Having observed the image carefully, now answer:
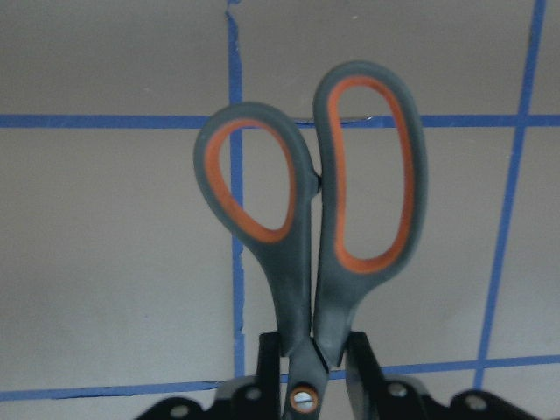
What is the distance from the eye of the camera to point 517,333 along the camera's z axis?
0.394 metres

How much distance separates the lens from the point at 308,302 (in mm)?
142

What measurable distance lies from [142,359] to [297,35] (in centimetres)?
30.2

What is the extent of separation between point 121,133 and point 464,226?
11.67 inches

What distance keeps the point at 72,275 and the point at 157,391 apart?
13.3 centimetres

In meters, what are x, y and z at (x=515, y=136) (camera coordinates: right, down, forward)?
(0.197, -0.063, 0.341)

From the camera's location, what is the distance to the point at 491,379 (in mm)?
406

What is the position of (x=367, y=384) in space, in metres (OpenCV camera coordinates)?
(0.026, 0.051, 0.121)

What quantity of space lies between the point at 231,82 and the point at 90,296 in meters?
0.212

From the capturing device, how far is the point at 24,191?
0.314 metres

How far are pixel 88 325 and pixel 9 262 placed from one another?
82 millimetres

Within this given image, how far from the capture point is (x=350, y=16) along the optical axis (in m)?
0.303

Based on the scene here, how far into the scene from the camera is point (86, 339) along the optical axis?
352mm

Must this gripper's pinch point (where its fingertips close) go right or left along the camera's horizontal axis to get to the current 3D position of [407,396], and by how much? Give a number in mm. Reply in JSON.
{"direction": "right", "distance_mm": 22}

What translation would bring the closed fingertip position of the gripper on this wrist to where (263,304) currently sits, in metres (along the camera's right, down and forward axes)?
(-0.027, 0.024, 0.199)

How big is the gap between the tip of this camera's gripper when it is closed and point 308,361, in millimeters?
17

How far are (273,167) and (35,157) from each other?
18.2 cm

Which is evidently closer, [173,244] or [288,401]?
[288,401]

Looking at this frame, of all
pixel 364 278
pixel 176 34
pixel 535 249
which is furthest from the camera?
pixel 535 249

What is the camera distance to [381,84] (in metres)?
0.272

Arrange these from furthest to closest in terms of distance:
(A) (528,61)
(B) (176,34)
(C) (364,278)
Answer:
(A) (528,61) > (B) (176,34) > (C) (364,278)

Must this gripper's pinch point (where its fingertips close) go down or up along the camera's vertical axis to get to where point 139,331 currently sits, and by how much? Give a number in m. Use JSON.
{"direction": "down", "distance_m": 0.047}

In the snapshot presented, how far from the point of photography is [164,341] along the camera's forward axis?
360 mm

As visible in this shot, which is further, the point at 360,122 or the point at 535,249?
the point at 535,249

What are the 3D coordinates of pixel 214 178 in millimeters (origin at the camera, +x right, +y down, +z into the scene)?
(-25, -12, 151)

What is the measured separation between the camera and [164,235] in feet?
1.095

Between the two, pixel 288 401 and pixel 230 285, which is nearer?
pixel 288 401
